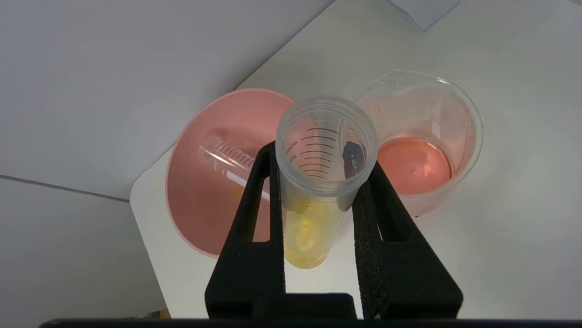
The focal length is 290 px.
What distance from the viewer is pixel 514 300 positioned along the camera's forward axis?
0.216m

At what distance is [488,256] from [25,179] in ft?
1.430

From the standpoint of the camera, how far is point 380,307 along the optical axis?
0.225 ft

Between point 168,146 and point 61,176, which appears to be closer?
point 61,176

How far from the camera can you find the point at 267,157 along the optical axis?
0.392 ft

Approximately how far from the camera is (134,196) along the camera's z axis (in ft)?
1.270

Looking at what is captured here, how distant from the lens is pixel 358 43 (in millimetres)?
327

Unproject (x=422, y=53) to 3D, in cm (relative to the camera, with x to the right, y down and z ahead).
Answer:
(13.6, -10.9, 29.6)

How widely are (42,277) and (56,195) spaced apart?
0.185m

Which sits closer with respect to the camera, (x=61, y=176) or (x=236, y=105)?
(x=236, y=105)

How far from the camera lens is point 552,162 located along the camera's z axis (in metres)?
0.230

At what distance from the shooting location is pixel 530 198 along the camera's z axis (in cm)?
22.9

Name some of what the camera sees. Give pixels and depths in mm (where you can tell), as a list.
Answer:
- pink bowl (205, 204): 295 mm
- clear graduated tube (227, 155)

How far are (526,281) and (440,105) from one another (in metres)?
0.150

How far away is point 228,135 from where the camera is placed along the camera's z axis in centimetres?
30.8

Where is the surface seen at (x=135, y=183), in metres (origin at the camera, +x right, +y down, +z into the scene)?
(-0.205, 0.029, 0.392)

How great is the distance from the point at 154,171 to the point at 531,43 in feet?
1.409

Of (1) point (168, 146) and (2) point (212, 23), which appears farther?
(1) point (168, 146)
